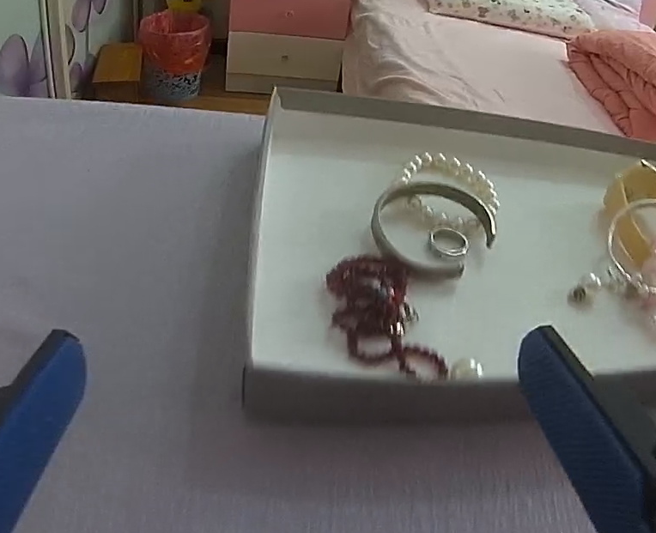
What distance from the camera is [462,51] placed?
1.362 metres

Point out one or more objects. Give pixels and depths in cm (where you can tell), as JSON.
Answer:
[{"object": "pearl bracelet", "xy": [448, 172]}, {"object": "lilac tablecloth", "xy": [6, 231], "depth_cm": 23.7}, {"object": "silver bangle", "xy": [397, 244]}, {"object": "ring", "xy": [448, 241]}, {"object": "nightstand", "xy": [285, 25], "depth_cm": 173.3}, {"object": "pink bed", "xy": [478, 51], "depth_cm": 137.7}]

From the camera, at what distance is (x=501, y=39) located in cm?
147.3

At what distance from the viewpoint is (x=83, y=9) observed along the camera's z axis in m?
1.367

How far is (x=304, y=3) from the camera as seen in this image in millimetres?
1679

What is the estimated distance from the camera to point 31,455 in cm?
7.8

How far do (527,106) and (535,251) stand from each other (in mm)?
1024

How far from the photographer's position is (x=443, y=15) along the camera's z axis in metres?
1.568

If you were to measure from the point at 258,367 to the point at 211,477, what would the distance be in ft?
0.150

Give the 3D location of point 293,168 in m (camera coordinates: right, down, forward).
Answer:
(-0.021, -0.058, 0.308)

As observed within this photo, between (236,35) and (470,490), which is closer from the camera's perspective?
(470,490)

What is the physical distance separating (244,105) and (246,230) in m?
1.679

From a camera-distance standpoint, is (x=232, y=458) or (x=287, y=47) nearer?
(x=232, y=458)

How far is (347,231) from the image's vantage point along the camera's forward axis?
27.5cm

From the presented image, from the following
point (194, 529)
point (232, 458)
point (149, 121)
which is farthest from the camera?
point (149, 121)

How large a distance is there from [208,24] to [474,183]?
1694 millimetres

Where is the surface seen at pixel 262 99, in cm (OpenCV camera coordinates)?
(-24.1, -61.4, 186.6)

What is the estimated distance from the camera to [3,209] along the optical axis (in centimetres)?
24.7
